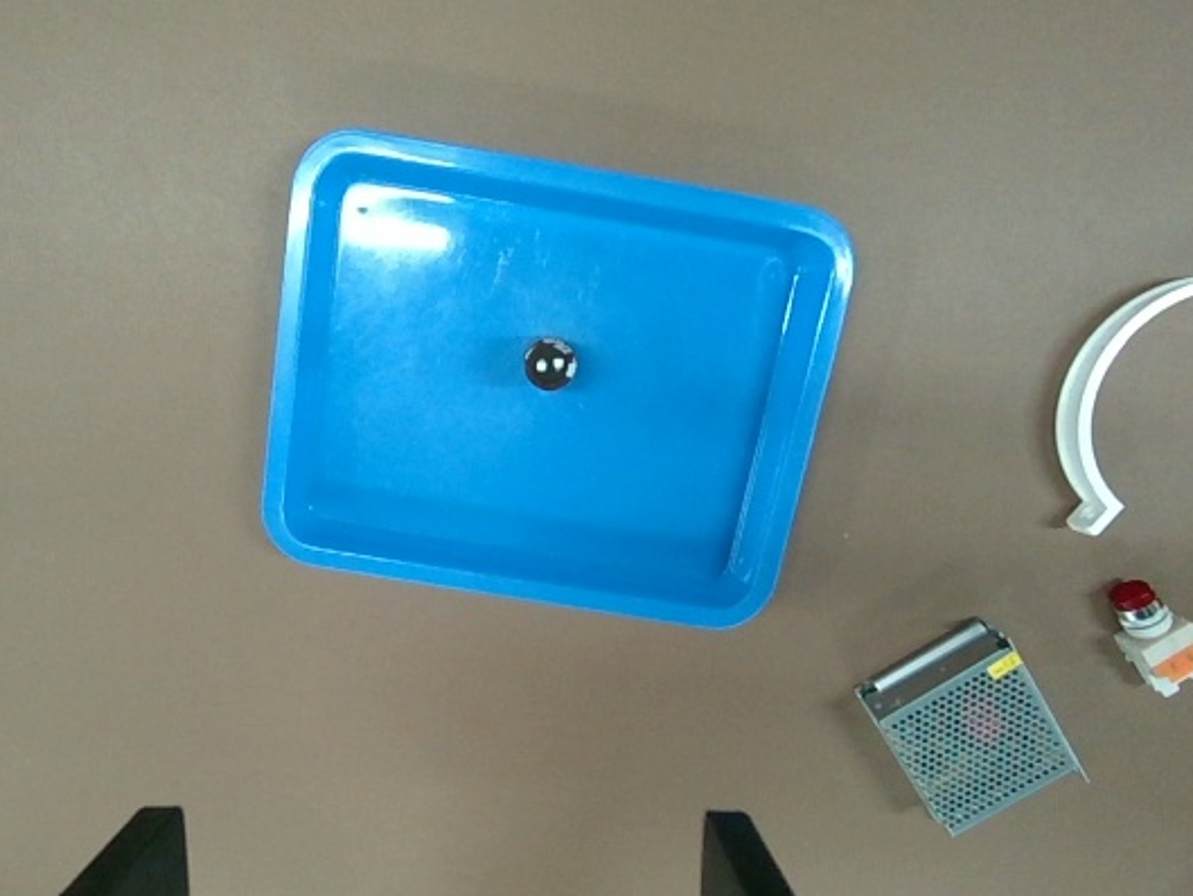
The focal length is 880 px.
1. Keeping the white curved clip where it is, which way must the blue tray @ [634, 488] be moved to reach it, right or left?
Right
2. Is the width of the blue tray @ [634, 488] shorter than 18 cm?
Nope
